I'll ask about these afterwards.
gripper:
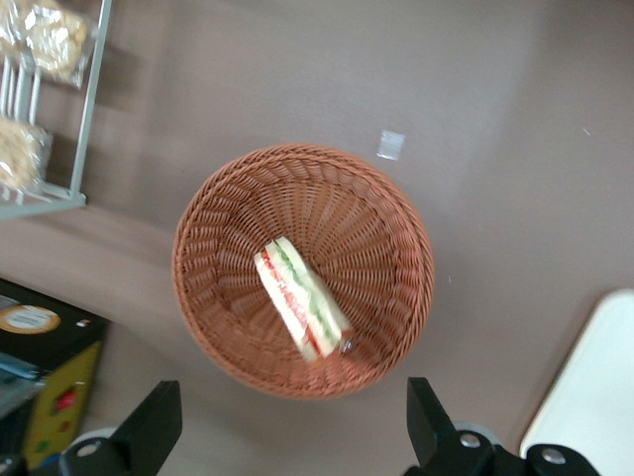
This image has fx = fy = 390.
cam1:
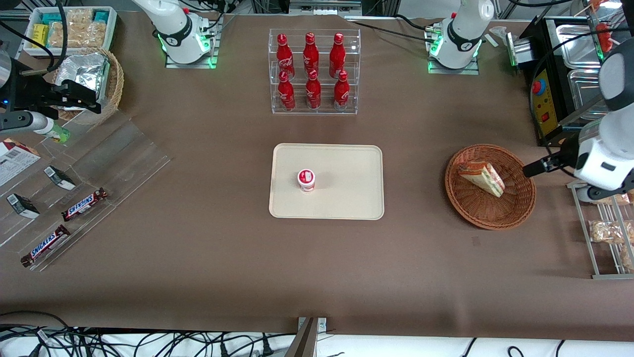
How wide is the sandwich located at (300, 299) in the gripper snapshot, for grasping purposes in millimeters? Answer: 55 millimeters
